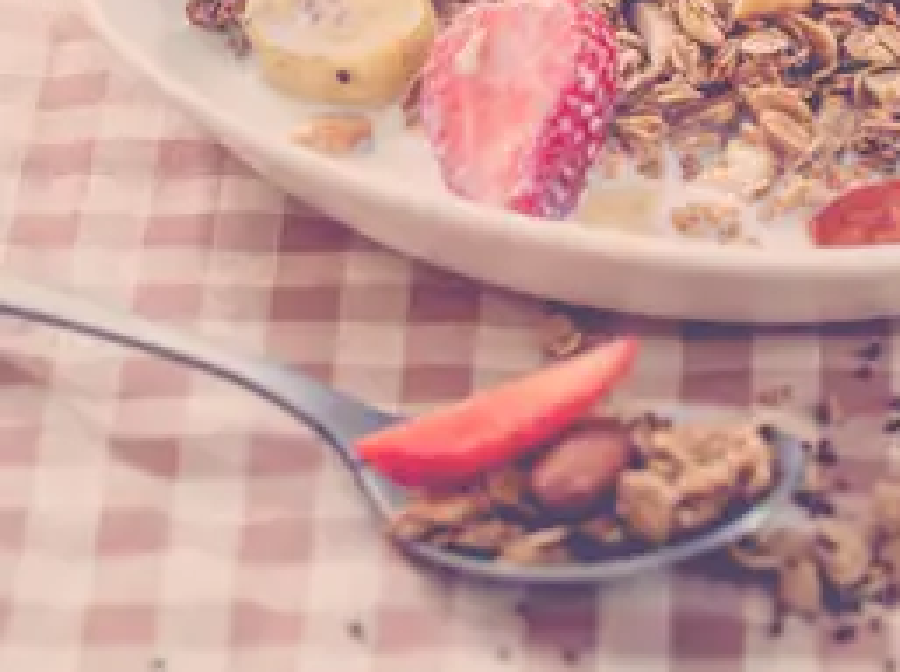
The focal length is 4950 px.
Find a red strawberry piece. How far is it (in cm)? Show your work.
Location: (499, 421)
Opposite edges: (379, 470), (635, 358)
Size in pixels = sqrt((635 - 379)^2 + (470 - 358)^2) = 279 px
Physical size: about 3.7 cm
Distance = focal length * physical size / size in pixels = 4950 * 3.7 / 279 = 65.6 cm
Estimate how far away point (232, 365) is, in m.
0.677
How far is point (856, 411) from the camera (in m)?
0.685
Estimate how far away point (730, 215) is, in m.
0.693
